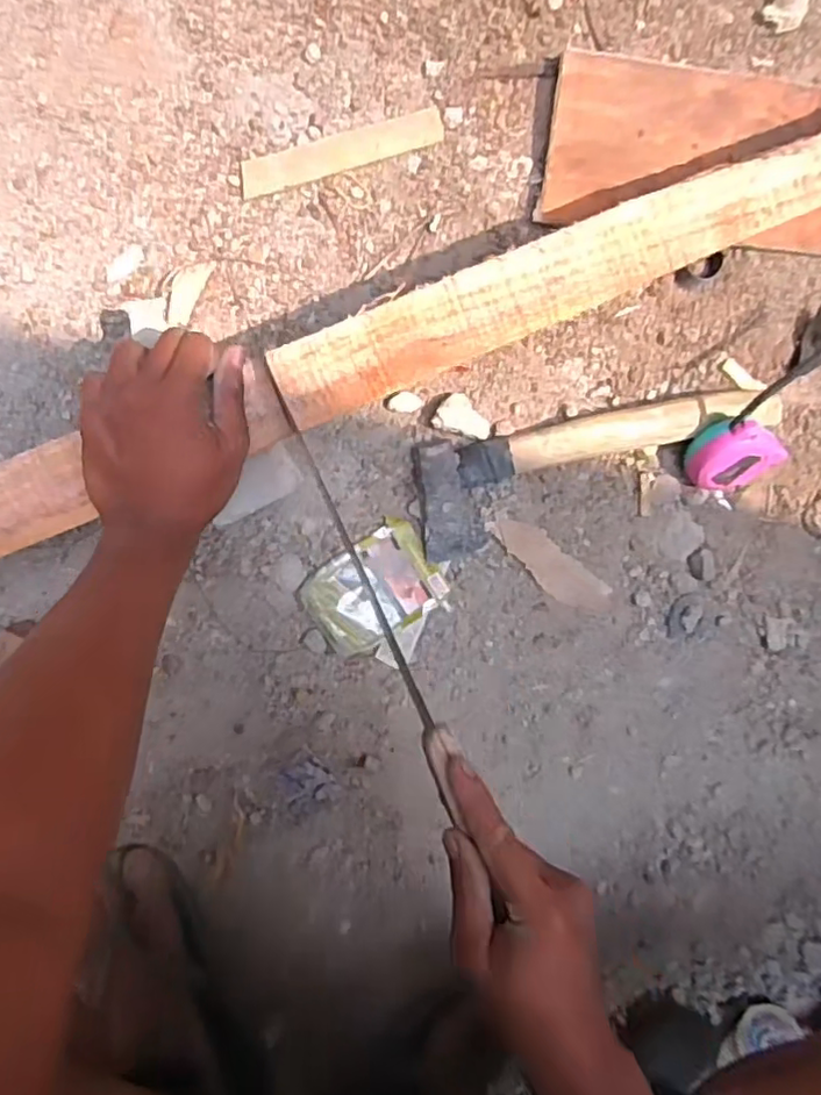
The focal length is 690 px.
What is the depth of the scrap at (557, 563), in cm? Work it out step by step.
Edge pixels: (496, 520), (602, 611)
True size: about 12.3 cm
Size in pixels = sqrt((602 - 496)^2 + (611 - 520)^2) = 140 px
Depth = focal length * true size / size in pixels = 690 * 12.3 / 140 = 60.6 cm
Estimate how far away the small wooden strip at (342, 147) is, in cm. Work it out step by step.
Edge pixels: (241, 182), (443, 123)
True size: about 16.4 cm
Size in pixels = sqrt((443 - 241)^2 + (182 - 123)^2) = 210 px
Depth = focal length * true size / size in pixels = 690 * 16.4 / 210 = 53.9 cm
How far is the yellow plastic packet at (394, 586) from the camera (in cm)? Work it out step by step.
Edge pixels: (330, 646), (439, 567)
True size: about 11.6 cm
Size in pixels = sqrt((439 - 330)^2 + (646 - 567)^2) = 135 px
Depth = focal length * true size / size in pixels = 690 * 11.6 / 135 = 59.3 cm
